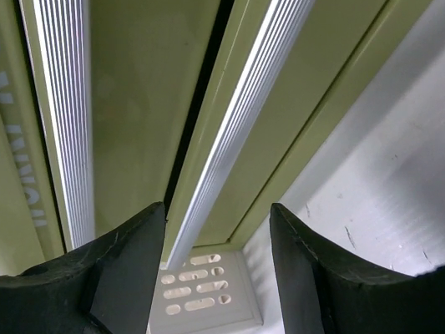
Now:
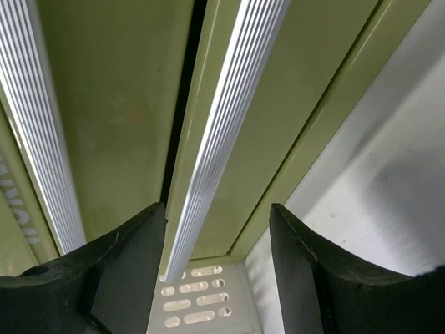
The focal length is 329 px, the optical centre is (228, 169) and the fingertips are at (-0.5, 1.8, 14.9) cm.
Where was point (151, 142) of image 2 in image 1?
[165, 131]
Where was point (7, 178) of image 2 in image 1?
[24, 153]
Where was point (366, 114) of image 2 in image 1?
[374, 97]
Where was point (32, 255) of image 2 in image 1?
[36, 238]
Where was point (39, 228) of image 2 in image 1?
[47, 210]
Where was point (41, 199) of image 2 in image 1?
[56, 178]
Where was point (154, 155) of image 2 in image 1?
[167, 144]
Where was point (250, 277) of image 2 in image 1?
[248, 265]
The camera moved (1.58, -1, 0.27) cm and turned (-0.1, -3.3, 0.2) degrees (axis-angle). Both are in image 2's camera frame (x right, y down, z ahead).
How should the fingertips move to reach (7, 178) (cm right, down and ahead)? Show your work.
In image 1: (24, 153)
Lens distortion: small
With the camera's turn undone = (24, 153) rotated by (0.1, 3.3, -0.2) degrees = (49, 154)
Shift in x = 49 - 7 = 42 px
Pixels from centre = 49 - 228 = -179 px
Depth = (focal length * move right - pixels from centre * move ahead) / shift = (329 * 1.58 - (-179) * 0.27) / 42 = (519.82 - (-48.33)) / 42 = 568.15 / 42 = 13.5 cm
Right of the camera = (x - centre x) * depth / focal length = (7 - 228) * 13.5 / 329 = -9.1 cm
Down from the camera = (y - centre y) * depth / focal length = (178 - 169) * 13.5 / 329 = 0.4 cm
From the fingertips = (right, down, depth) - fingertips = (-9.1, 0.4, 13.5) - (-0.5, 1.8, 14.9) = (-8.6, -1.4, -1.4) cm
Is that point where the fingertips would close? no
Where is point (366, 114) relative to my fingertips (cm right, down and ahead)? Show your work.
In image 1: (374, 97)
Lens distortion: small
With the camera's turn undone = (374, 97) rotated by (0.1, 3.3, -0.2) degrees = (397, 94)
Shift in x = 397 - 366 = 31 px
Pixels from centre = 397 - 228 = 169 px
Depth = (focal length * move right - pixels from centre * move ahead) / shift = (329 * 1.58 - 169 * 0.27) / 31 = (519.82 - 45.63) / 31 = 474.19 / 31 = 15.3 cm
Right of the camera = (x - centre x) * depth / focal length = (366 - 228) * 15.3 / 329 = 6.4 cm
Down from the camera = (y - centre y) * depth / focal length = (114 - 169) * 15.3 / 329 = -2.6 cm
From the fingertips = (right, down, depth) - fingertips = (6.4, -2.6, 15.3) - (-0.5, 1.8, 14.9) = (6.9, -4.4, 0.4) cm
Is that point where the fingertips would close? no
